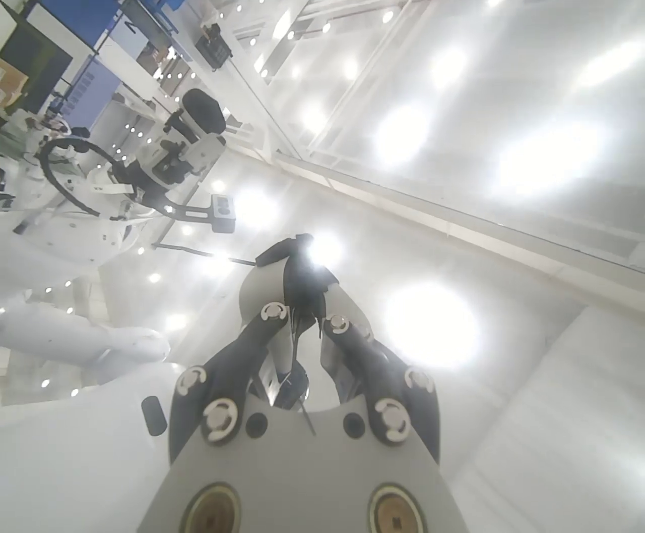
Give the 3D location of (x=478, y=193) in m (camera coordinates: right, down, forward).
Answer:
(2.346, -0.988, 3.125)

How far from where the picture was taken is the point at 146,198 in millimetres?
290

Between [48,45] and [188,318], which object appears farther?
[188,318]

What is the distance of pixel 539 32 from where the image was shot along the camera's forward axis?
2780 millimetres

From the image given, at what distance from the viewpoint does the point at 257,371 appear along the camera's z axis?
0.076m

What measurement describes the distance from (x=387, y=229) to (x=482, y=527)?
4.643 m

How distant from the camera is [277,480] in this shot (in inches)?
2.02

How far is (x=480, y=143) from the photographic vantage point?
3.089 m

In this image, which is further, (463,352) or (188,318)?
(188,318)

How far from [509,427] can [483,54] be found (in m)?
5.189

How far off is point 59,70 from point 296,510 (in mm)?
3546

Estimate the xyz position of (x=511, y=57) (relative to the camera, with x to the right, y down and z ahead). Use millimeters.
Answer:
(2626, -2698, 2928)

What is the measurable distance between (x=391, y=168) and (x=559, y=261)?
8.323 feet

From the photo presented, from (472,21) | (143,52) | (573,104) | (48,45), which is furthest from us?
(143,52)

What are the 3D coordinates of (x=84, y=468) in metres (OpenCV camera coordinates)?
(-0.289, 0.260, 0.288)

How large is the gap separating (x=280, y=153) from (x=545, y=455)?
6.881 m

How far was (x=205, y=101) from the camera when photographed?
0.901ft

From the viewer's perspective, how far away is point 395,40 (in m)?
3.868

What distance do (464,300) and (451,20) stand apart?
4.226 metres

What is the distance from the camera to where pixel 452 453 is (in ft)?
11.459

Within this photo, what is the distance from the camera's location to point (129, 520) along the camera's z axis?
272 millimetres

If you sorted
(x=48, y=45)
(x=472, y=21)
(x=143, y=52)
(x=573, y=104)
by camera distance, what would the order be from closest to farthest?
(x=48, y=45), (x=573, y=104), (x=472, y=21), (x=143, y=52)
